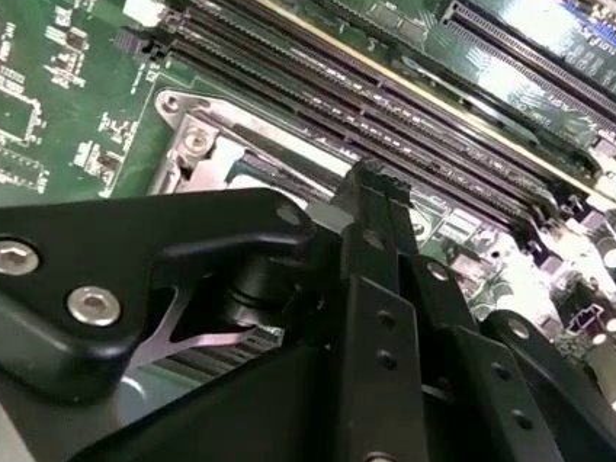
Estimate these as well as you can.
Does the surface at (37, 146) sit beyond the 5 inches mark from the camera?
yes
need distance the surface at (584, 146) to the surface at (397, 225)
3.6 inches
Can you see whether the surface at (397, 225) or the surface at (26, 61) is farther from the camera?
the surface at (26, 61)
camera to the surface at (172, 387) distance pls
9.9 inches
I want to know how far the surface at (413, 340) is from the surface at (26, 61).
6.1 inches
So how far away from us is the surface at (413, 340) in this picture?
3.5 inches
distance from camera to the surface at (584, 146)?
7.3 inches
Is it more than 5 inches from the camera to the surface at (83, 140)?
yes
